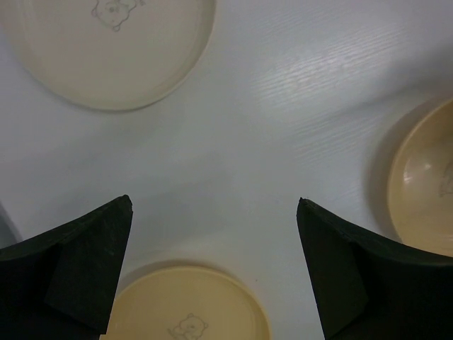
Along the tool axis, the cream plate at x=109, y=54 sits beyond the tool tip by 178mm.
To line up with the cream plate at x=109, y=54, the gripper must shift left.
